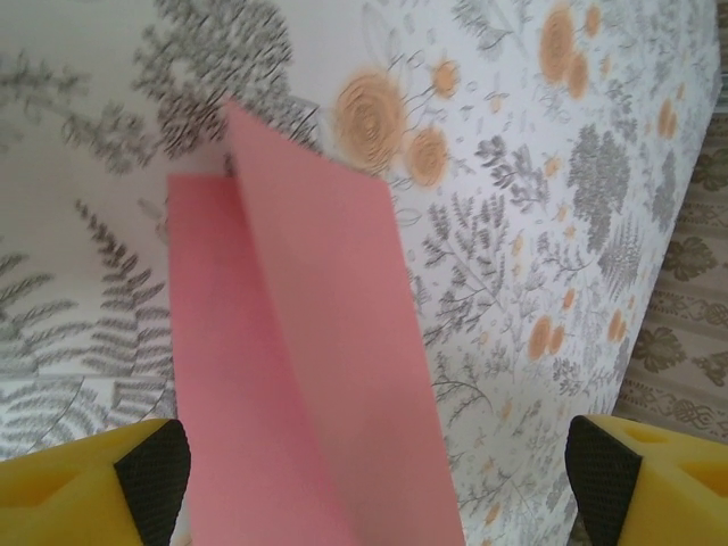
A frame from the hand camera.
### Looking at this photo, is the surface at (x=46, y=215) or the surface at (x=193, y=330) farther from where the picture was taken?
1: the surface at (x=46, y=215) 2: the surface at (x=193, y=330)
2: the surface at (x=193, y=330)

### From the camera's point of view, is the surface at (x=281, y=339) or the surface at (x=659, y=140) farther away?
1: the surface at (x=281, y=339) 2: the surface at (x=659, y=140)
2: the surface at (x=659, y=140)

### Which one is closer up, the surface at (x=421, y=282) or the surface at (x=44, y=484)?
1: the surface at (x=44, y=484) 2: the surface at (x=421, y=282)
1: the surface at (x=44, y=484)

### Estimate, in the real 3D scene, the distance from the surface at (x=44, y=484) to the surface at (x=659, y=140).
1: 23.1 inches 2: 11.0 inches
1: 23.1 inches

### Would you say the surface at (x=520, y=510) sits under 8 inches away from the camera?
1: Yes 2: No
2: No

